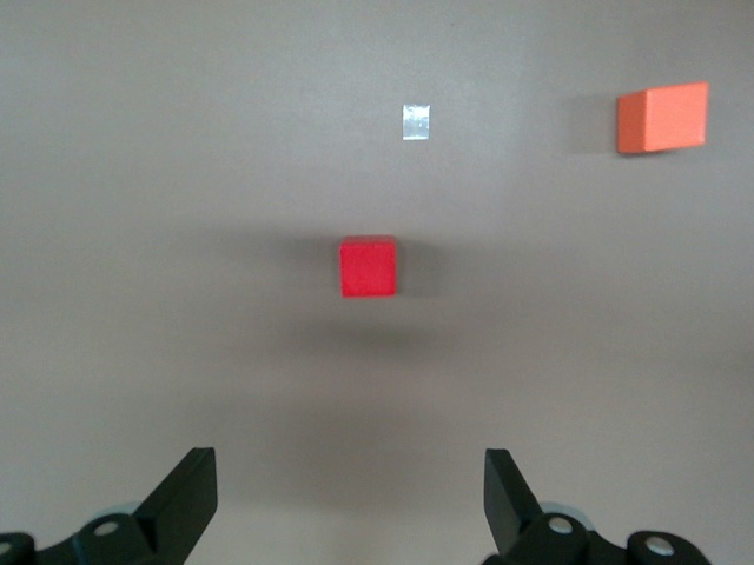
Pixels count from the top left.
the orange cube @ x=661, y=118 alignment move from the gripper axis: right by 9.5 inches, then up by 7.2 inches
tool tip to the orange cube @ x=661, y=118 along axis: 8.8 inches
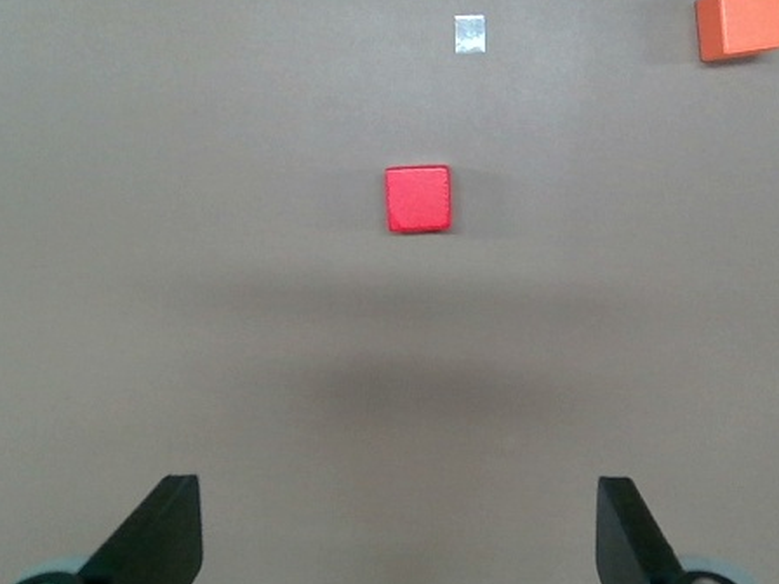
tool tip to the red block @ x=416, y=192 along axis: 14.2 inches
